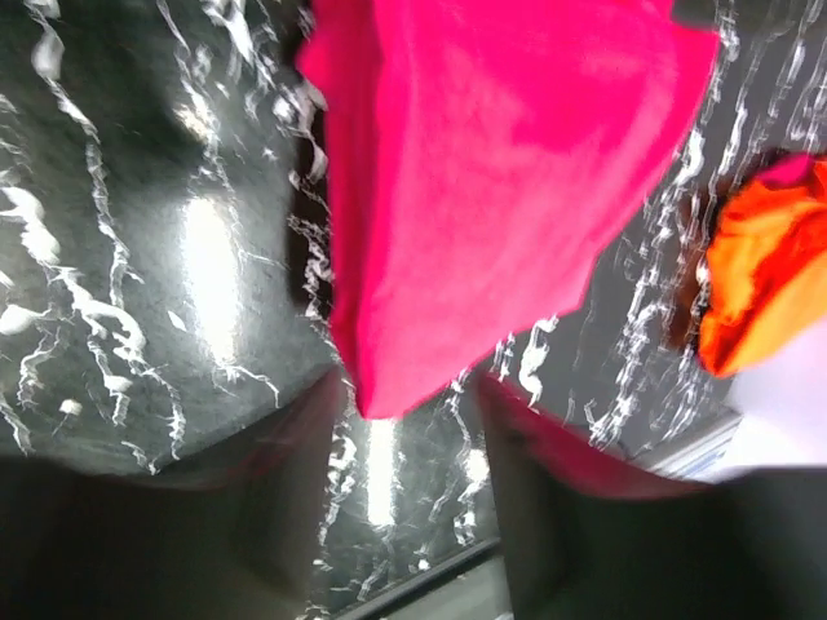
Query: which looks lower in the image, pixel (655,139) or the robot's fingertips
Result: the robot's fingertips
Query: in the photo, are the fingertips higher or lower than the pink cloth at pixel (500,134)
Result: lower
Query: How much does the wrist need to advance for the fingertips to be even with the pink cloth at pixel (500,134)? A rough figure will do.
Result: 4 inches
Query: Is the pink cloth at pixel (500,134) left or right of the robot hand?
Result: right
